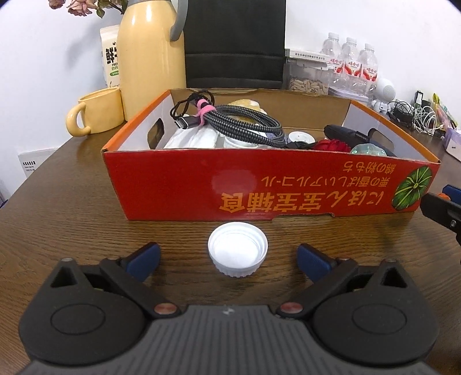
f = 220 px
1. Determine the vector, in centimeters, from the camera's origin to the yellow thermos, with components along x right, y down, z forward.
(-13.6, -24.4, 30.8)
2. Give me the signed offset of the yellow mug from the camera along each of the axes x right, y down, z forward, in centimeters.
(-25.8, -15.2, 34.1)
